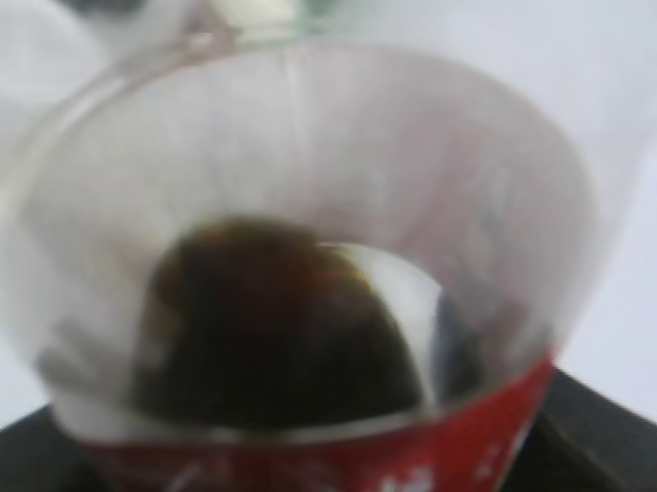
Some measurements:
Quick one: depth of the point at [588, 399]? Approx. 77 mm.
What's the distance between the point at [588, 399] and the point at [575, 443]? Approx. 16 mm.
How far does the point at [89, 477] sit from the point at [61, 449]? Approx. 9 mm.
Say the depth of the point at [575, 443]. Approx. 64 mm.
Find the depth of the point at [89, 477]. Approx. 57 mm.
